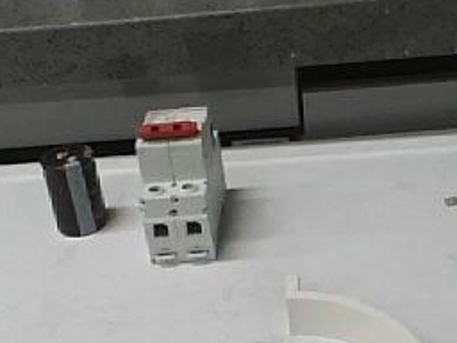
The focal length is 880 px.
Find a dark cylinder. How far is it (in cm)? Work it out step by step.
Location: (72, 193)
Endpoints: (64, 148), (85, 235)
Span in the image = √((85 − 64)² + (235 − 148)²) = 89 px
Real span ≈ 5.1 cm
Depth = focal length × real span ÷ span in the image = 880 × 5.1 ÷ 89 = 50.4 cm
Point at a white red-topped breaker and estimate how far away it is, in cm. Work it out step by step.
Location: (177, 190)
Endpoints: (176, 109), (188, 261)
Span in the image = √((188 − 176)² + (261 − 109)²) = 152 px
Real span ≈ 8.1 cm
Depth = focal length × real span ÷ span in the image = 880 × 8.1 ÷ 152 = 46.9 cm
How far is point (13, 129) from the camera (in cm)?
60.0
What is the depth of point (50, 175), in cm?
49.2
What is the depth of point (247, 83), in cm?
57.2
